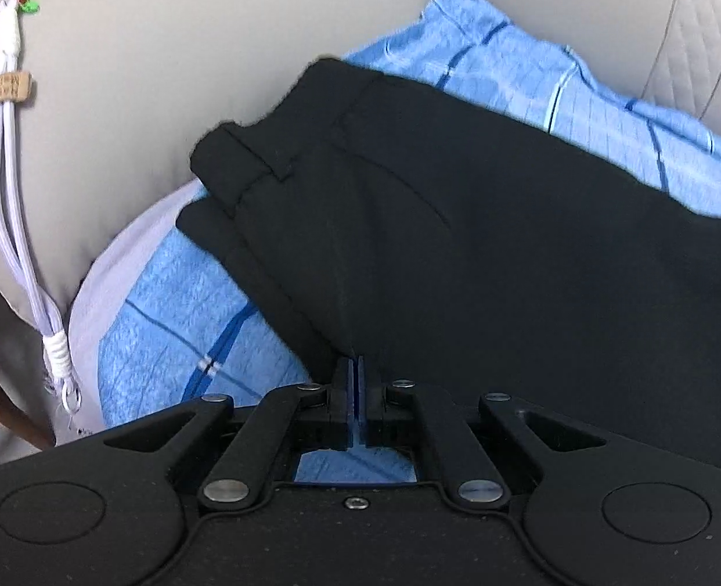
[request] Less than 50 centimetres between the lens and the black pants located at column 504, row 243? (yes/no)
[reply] Yes
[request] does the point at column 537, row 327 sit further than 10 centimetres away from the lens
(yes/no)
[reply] Yes
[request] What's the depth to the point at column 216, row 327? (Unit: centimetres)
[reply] Its depth is about 18.9 centimetres.
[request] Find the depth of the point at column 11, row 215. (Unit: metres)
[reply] Its depth is about 0.160 metres.
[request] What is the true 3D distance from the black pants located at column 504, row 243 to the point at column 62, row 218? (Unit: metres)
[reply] Around 0.229 metres.
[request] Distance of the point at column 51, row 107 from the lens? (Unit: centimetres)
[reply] Depth: 17.1 centimetres.
